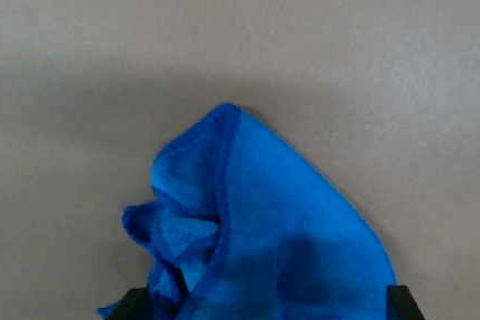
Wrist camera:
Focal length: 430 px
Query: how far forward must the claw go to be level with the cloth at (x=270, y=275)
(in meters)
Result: 0.01 meters
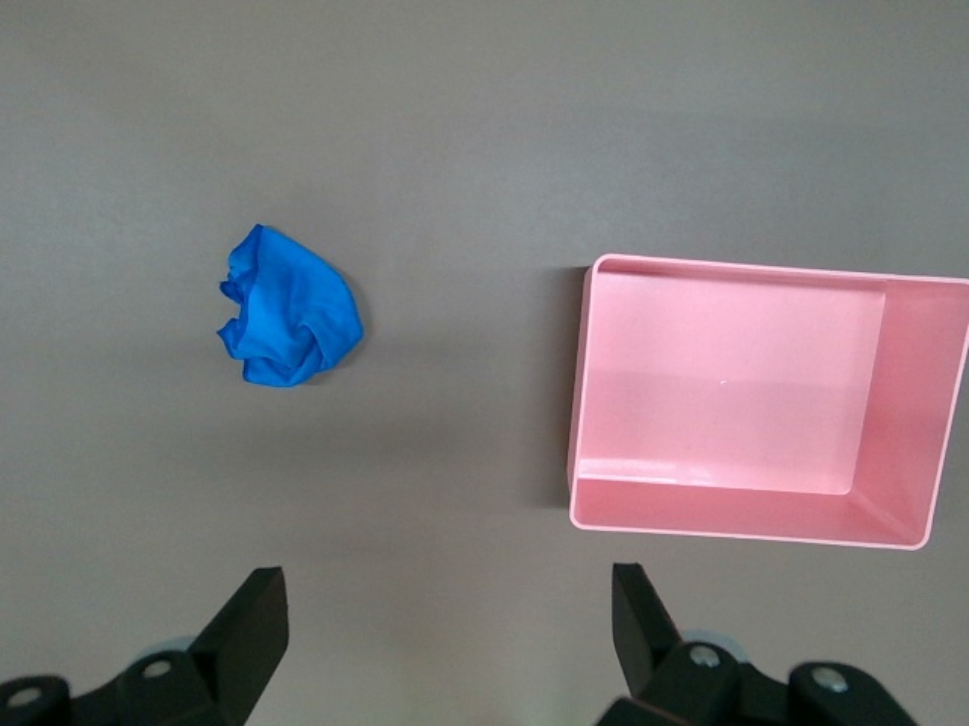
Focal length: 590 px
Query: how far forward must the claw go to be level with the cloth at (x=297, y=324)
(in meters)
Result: 0.39 meters
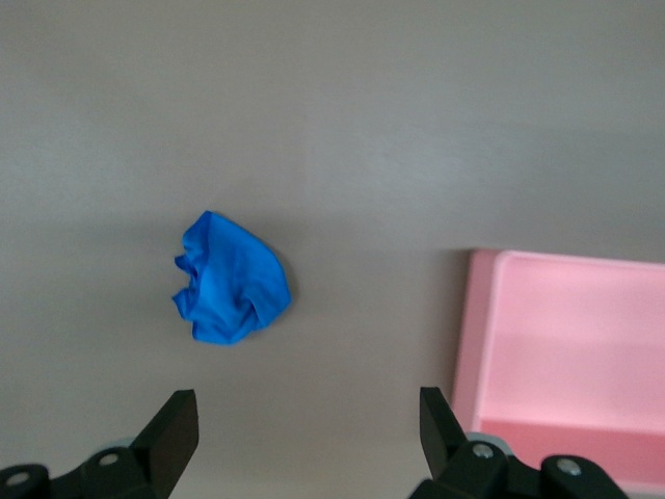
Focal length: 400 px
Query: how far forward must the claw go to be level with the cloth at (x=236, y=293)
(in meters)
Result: 0.29 meters
